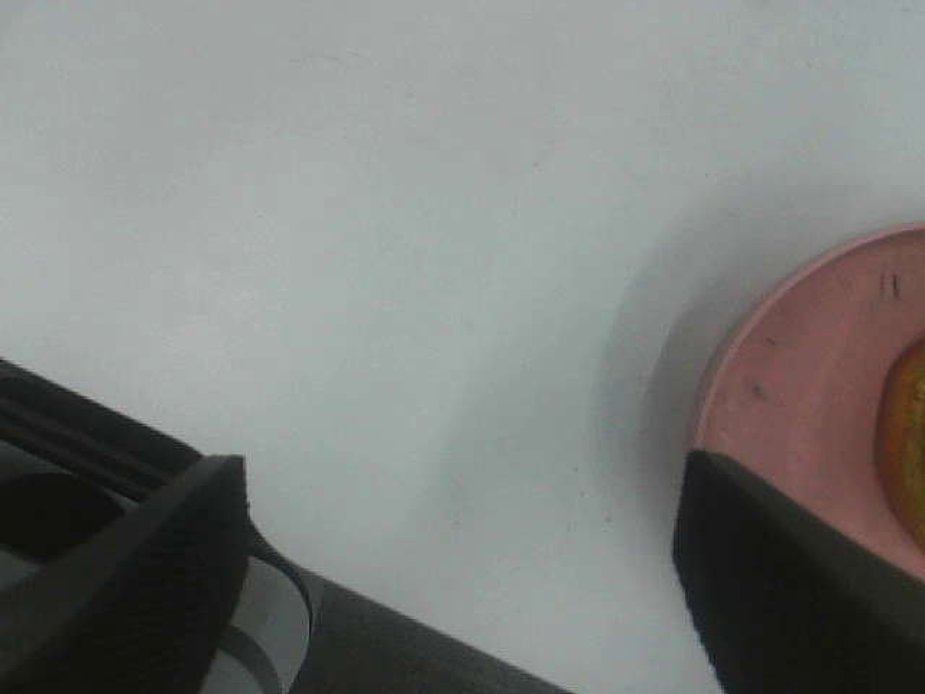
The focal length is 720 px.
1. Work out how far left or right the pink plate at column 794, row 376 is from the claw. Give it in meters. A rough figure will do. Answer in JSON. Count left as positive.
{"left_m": -0.13}
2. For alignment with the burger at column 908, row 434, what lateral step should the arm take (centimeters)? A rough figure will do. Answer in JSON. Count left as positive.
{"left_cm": -18}
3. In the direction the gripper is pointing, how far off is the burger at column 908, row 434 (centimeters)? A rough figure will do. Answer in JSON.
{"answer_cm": 14}
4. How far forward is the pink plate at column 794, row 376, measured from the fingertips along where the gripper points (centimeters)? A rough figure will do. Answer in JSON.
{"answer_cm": 16}
